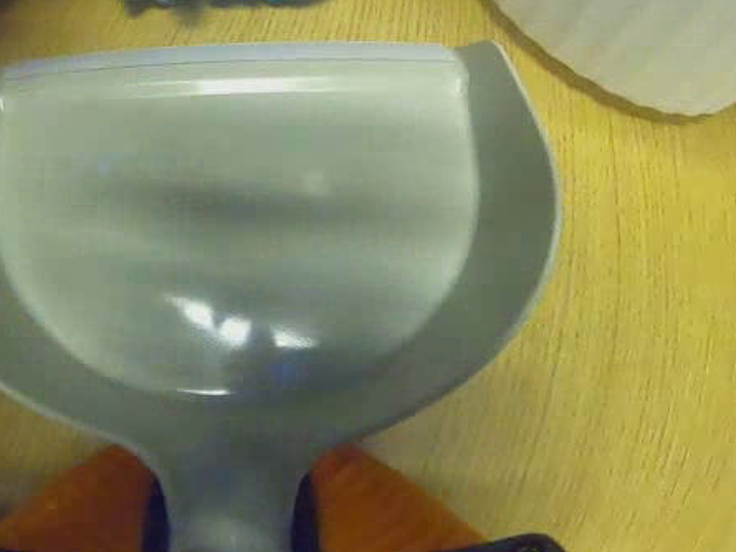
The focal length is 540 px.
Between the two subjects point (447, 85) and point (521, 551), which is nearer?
point (521, 551)

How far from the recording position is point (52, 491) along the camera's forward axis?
97 mm

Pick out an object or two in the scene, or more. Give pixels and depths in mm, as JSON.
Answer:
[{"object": "grey dustpan", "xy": [230, 207], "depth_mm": 162}]

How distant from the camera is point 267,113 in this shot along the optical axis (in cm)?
16.8

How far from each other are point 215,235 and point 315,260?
3.2 cm

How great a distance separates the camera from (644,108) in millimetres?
217

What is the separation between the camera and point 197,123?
0.163 meters

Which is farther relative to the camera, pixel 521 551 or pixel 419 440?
pixel 419 440

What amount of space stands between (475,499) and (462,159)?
5.22 inches

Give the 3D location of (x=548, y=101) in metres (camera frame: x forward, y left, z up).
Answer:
(0.207, -0.081, 0.079)

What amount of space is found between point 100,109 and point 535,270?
0.504ft

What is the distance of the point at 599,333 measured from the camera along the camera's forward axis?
0.615 feet

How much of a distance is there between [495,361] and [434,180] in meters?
0.072

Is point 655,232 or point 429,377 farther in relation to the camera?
point 655,232

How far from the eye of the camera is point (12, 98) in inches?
5.92

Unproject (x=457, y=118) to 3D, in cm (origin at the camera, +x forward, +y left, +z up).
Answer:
(18.0, -3.4, 6.2)

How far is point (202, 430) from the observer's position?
13.3 cm

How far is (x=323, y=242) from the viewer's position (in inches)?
6.52
